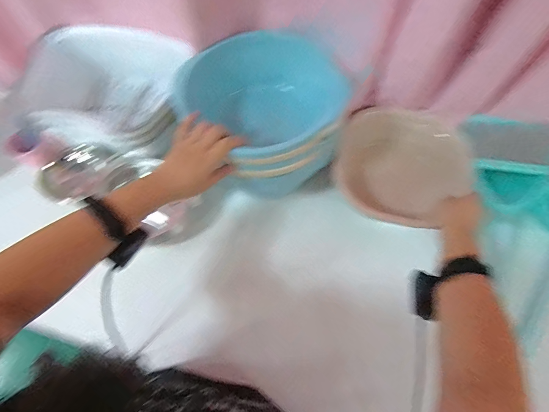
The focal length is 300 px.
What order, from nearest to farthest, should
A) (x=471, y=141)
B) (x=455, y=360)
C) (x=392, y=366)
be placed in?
(x=455, y=360)
(x=392, y=366)
(x=471, y=141)

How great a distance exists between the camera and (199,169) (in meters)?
0.463

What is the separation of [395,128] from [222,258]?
0.445m

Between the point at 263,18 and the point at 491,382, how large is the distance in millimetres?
636

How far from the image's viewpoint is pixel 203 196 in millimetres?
631

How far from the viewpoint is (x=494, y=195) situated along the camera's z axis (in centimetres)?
57.3

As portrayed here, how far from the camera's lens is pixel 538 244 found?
0.534 meters

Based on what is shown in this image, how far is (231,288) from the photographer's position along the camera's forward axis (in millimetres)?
604

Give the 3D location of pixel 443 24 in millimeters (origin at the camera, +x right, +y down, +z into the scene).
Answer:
(243, -261, 434)

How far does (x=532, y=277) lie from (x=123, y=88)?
0.977 metres

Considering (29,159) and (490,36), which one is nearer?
(490,36)

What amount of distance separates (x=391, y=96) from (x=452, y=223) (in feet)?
0.861

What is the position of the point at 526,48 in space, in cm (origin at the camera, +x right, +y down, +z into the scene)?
(36.0, -22.5, 43.1)

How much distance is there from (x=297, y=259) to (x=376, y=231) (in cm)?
16.5

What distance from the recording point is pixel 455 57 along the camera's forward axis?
0.475 meters

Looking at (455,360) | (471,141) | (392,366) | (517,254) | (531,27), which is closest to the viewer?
(455,360)

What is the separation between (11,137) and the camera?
2.380 feet

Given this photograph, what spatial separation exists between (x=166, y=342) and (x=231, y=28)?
60.0cm

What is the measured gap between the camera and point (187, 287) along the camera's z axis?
23.41 inches

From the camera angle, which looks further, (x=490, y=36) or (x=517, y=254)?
(x=517, y=254)

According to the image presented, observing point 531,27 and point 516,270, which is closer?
point 531,27

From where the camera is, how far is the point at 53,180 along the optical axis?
0.727 meters

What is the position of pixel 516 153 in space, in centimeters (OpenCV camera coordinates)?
(46.7, -10.2, 58.4)
